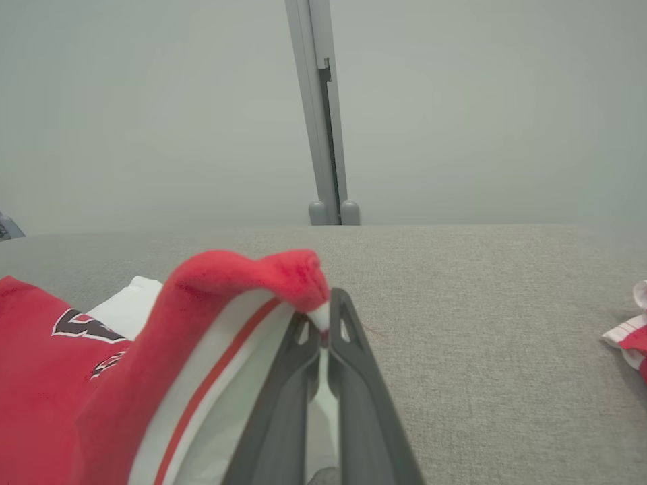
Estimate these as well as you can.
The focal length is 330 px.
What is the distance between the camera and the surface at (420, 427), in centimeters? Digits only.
18.7
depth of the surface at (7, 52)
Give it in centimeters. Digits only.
67.6
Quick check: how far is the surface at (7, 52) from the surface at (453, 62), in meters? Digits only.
0.882
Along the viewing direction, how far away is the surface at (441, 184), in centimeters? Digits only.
65.4
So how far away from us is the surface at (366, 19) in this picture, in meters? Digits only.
0.536
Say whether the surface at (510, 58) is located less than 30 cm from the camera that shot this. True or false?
false
